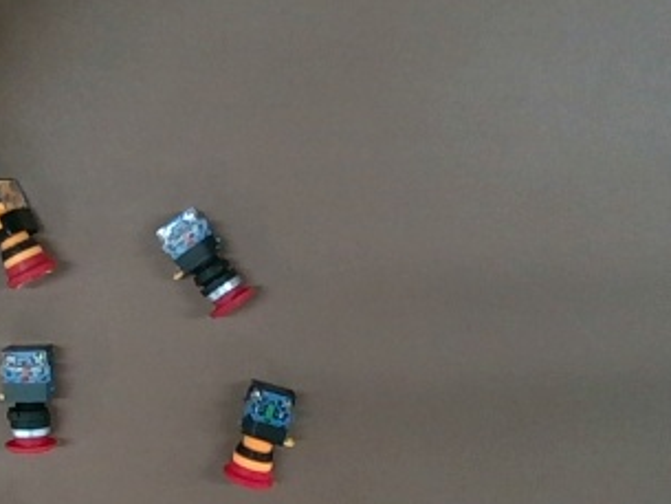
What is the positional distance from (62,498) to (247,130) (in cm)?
31.3

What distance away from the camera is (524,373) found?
67.5cm

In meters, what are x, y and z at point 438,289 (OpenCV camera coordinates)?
(0.075, 0.029, 0.659)

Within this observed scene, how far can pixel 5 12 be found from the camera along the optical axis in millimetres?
593

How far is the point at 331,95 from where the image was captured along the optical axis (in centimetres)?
63.5

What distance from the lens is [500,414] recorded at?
67.5 centimetres

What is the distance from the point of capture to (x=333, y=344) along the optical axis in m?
0.650

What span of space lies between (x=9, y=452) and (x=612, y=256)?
1.578 feet

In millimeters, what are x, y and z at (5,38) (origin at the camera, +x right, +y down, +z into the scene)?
(-237, -154, 595)

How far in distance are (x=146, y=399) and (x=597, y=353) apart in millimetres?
346

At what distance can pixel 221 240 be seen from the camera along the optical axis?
2.069 feet

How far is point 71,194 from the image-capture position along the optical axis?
61.1 centimetres

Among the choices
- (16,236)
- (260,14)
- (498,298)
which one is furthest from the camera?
(498,298)

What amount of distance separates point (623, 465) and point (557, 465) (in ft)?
0.171

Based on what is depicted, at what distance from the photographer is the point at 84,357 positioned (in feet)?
2.038

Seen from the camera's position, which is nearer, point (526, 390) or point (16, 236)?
point (16, 236)

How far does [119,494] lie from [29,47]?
1.120 feet

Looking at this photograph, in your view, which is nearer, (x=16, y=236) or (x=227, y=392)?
(x=16, y=236)

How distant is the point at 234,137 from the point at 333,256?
0.114m

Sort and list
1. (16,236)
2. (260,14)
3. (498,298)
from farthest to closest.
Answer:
1. (498,298)
2. (260,14)
3. (16,236)

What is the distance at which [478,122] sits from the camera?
65.4 cm

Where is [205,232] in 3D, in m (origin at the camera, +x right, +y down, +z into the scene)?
(-0.093, -0.014, 0.606)
